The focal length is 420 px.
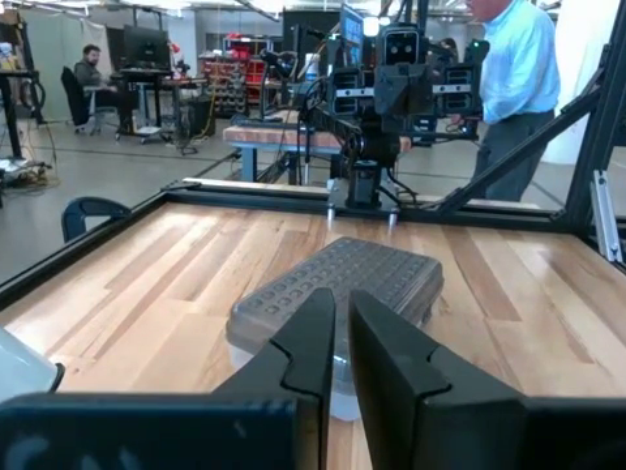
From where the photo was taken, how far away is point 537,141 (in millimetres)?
660

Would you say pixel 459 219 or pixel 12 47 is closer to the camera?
pixel 459 219

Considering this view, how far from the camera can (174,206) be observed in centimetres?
76.6

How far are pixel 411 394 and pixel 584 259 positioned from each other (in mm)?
662

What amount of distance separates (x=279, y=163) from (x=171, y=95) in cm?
273.2

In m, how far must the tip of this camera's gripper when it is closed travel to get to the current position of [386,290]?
0.288

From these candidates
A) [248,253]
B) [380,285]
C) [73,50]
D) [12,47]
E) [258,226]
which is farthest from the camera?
[73,50]

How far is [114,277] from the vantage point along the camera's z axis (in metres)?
0.507

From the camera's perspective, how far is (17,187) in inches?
111.06

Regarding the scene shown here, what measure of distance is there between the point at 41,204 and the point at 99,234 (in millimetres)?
2423

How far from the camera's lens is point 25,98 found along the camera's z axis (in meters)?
3.479

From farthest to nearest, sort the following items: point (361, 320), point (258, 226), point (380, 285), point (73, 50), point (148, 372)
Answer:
point (73, 50)
point (258, 226)
point (380, 285)
point (148, 372)
point (361, 320)

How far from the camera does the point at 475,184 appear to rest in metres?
0.702

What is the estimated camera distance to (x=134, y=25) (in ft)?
12.379

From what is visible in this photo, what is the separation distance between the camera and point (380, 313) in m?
0.089

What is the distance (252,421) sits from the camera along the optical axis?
0.113ft

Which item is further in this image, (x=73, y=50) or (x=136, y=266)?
(x=73, y=50)

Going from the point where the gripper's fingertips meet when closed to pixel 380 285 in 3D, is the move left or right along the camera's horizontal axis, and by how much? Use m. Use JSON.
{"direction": "right", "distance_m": 0.054}

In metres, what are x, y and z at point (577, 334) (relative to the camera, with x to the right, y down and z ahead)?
(0.269, 0.102, 0.428)

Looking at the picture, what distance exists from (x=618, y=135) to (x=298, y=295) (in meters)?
0.584

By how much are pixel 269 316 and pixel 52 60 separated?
4.294m

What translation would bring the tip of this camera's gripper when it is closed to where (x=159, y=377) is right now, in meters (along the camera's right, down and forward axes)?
(-0.137, 0.099, 0.240)

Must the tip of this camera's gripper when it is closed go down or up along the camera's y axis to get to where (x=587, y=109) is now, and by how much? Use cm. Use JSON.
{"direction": "up", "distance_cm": 20.7}

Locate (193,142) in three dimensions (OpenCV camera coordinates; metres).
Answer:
(-1.064, -0.817, 3.751)

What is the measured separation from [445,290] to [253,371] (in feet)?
1.559

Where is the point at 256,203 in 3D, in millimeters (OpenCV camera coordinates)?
(-103, -57, 764)

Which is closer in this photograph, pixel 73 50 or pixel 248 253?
pixel 248 253
